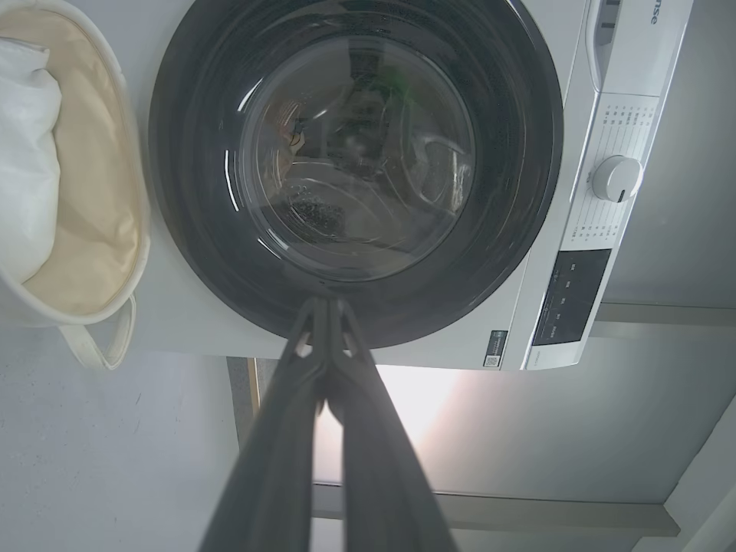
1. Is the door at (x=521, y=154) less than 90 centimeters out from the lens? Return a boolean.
True
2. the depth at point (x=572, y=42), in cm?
It's 41.6 centimeters away.
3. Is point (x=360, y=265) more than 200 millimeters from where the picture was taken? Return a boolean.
True
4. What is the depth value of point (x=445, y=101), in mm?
459 millimeters or so.
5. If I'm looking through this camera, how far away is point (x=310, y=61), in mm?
The camera is 440 millimeters from point (x=310, y=61).
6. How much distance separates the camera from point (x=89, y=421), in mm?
697 millimeters.
